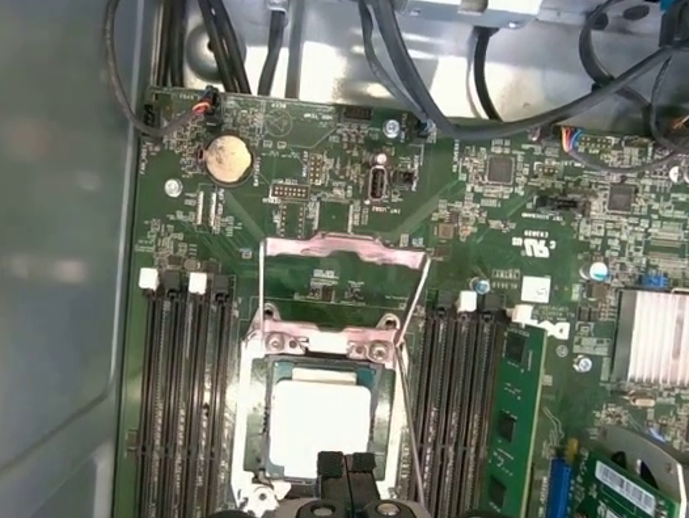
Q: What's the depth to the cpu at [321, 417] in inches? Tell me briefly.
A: Depth: 9.0 inches.
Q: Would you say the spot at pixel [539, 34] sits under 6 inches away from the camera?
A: No.
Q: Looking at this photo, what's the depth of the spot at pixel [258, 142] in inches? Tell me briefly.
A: About 9.1 inches.
